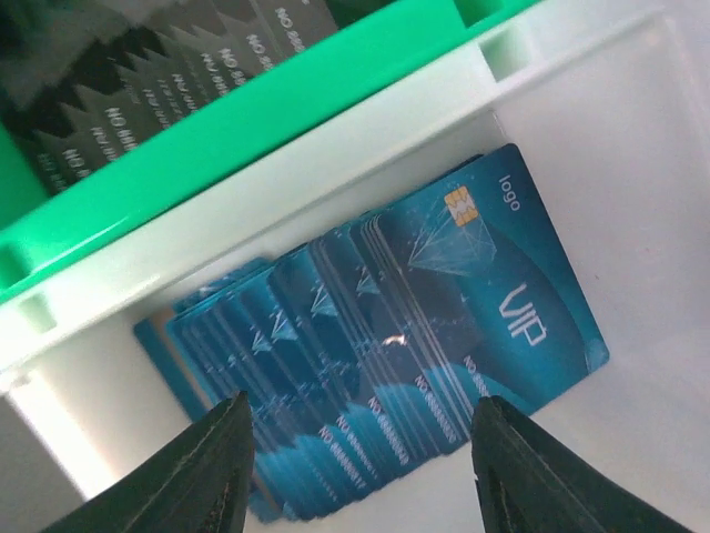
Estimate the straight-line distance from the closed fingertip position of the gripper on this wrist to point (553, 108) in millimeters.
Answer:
121

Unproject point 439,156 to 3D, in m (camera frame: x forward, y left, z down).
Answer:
(0.149, -0.031, -0.038)

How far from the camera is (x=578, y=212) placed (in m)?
0.153

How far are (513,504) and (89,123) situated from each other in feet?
0.538

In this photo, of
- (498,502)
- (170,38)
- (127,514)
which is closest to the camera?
(127,514)

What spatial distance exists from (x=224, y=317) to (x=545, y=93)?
132mm

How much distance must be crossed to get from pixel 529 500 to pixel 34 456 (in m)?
0.185

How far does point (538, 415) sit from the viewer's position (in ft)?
0.541

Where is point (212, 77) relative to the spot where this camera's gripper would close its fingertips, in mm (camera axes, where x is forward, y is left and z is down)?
(47, 48, -96)

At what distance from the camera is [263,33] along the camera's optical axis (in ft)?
0.462

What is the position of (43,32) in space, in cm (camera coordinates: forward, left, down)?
(14.1, 10.1, -7.7)

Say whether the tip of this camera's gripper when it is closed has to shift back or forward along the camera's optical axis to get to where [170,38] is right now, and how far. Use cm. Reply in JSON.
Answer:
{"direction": "forward", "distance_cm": 4.5}

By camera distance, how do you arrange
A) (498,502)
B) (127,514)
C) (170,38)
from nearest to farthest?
1. (127,514)
2. (498,502)
3. (170,38)

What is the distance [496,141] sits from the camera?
148 millimetres

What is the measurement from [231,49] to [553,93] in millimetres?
109

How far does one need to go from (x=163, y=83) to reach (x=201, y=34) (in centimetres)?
2.0

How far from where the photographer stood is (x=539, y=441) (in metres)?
0.068

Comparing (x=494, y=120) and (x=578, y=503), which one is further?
(x=494, y=120)

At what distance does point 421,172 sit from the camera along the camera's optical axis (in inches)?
5.87

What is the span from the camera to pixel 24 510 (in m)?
0.170

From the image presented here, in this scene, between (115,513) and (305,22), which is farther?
(305,22)

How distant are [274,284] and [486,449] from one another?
0.085 metres

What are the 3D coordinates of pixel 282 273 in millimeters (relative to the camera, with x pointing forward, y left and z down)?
(145, 23, 2)

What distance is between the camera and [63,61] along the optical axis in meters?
0.142

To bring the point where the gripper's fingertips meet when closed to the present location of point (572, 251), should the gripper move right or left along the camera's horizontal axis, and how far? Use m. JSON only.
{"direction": "right", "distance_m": 0.077}

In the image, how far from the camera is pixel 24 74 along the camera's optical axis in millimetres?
143

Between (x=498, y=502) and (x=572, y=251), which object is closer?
(x=498, y=502)
